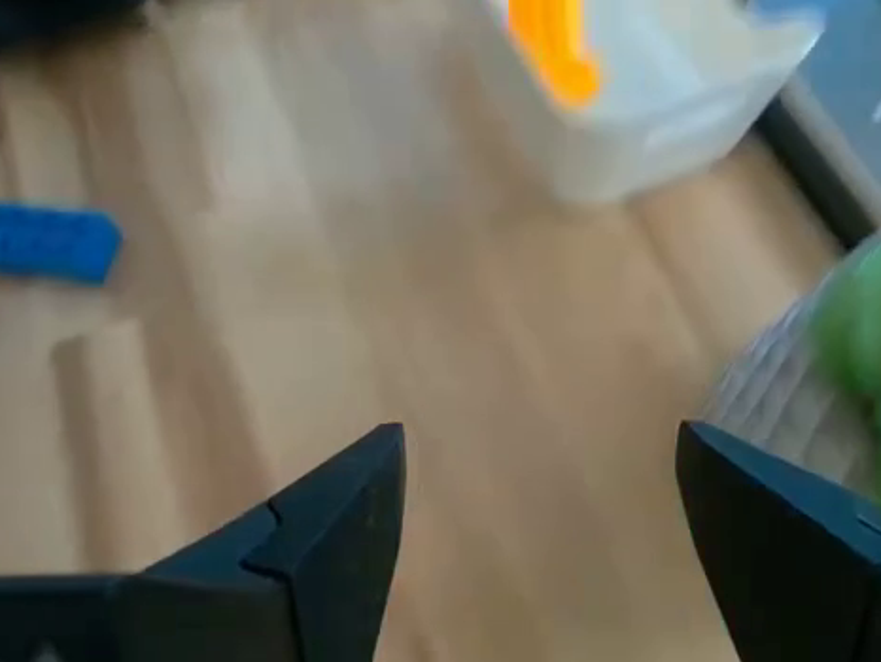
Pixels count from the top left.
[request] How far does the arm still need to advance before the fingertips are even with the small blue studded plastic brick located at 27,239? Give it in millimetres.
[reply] Around 216 mm
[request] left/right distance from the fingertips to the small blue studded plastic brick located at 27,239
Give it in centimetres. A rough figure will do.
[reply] Left 25 cm
